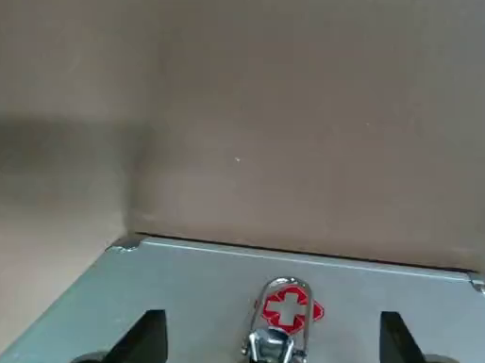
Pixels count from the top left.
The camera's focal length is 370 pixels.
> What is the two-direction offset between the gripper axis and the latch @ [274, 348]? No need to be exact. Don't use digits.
left zero centimetres; down one centimetre
